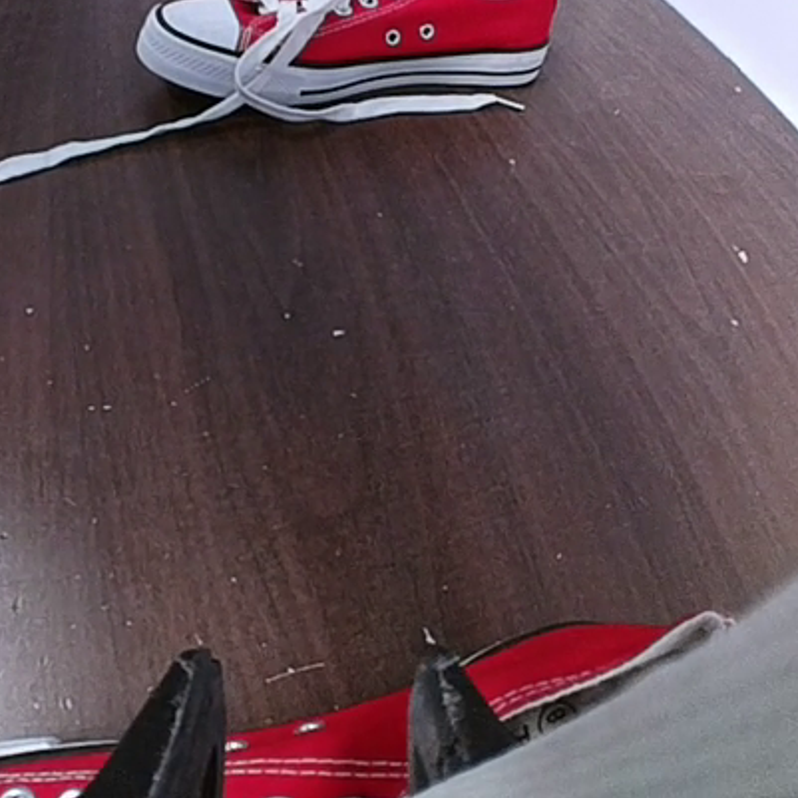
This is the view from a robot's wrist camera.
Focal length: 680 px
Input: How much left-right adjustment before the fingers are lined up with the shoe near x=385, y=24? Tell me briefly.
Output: 1.6 inches right, roughly.
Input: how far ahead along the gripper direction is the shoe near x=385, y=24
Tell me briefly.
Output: It's 12.0 inches.
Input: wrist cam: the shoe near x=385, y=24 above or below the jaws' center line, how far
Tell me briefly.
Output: 3.8 inches up in the wrist view.
